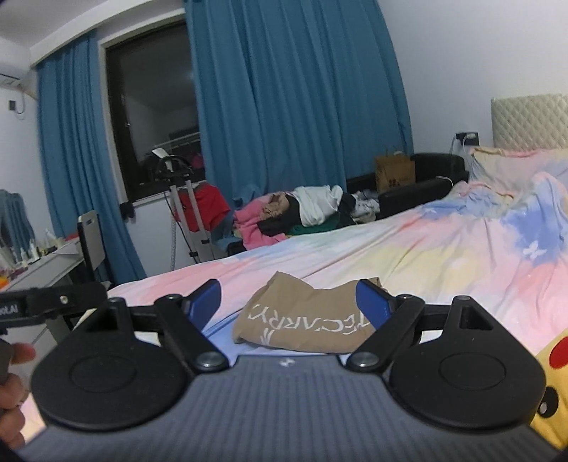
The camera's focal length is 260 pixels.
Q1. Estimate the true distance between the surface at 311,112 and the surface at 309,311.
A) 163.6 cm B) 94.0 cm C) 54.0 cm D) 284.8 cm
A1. A

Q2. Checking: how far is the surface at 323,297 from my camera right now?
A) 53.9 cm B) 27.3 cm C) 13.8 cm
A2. A

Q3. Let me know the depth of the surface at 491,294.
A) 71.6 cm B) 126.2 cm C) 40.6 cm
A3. C

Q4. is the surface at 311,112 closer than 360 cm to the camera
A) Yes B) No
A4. A

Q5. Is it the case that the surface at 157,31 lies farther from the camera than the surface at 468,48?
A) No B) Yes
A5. B

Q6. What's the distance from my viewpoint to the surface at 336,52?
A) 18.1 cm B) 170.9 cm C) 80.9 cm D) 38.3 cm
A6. B

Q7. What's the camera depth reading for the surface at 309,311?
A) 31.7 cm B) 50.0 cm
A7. B

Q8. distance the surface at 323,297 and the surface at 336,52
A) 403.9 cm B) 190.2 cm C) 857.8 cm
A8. B

